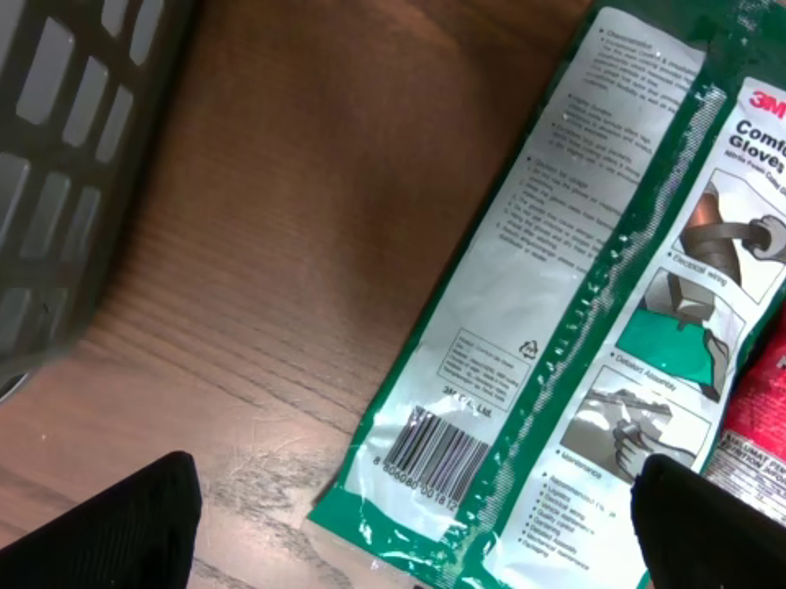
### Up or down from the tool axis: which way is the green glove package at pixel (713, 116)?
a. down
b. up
b

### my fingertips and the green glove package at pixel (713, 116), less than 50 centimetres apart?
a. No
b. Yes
b

